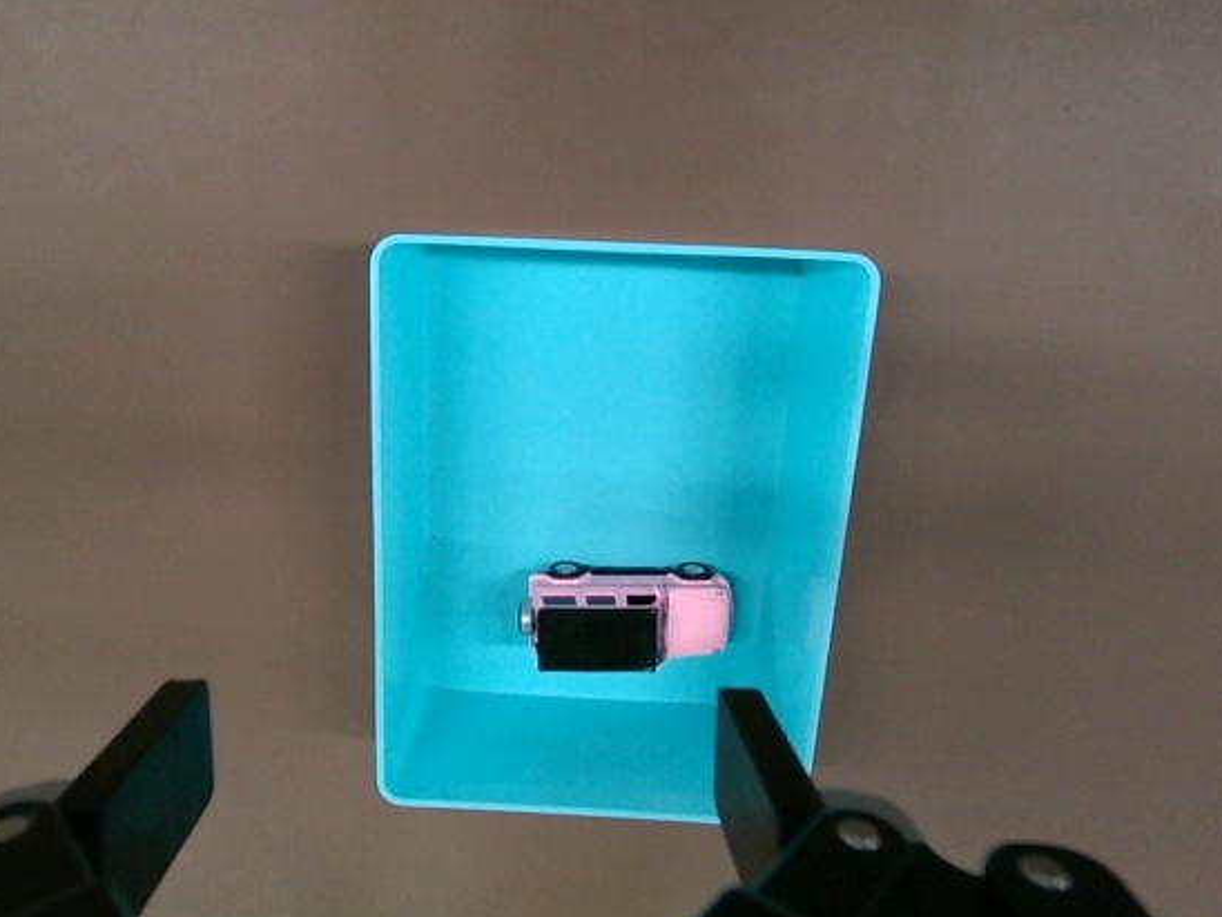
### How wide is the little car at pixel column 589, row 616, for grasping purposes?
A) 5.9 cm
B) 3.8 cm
A

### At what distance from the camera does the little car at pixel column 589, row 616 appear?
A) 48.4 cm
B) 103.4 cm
A

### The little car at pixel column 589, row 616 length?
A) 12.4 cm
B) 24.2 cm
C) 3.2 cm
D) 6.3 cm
A

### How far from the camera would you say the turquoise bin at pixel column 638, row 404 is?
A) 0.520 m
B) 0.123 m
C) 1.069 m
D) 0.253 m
A

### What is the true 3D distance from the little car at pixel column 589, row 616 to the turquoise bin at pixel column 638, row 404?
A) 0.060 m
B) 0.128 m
B

